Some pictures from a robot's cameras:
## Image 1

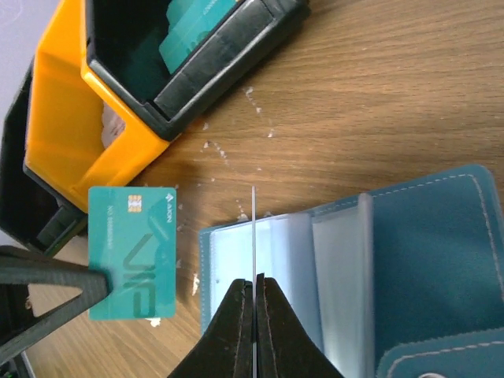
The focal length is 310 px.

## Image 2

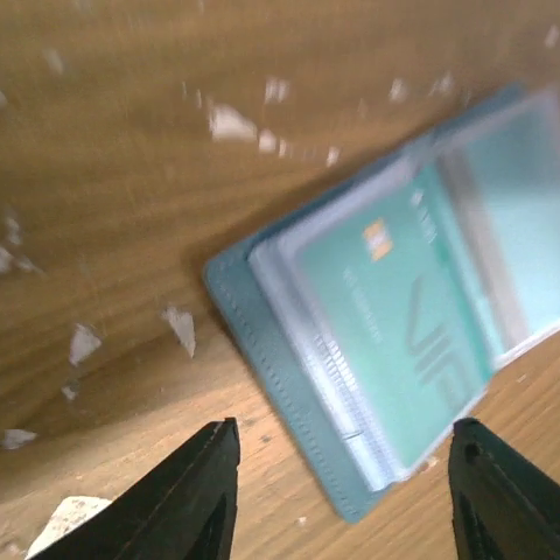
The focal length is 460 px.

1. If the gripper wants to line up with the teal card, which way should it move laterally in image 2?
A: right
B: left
A: right
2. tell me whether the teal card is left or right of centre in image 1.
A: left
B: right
A: left
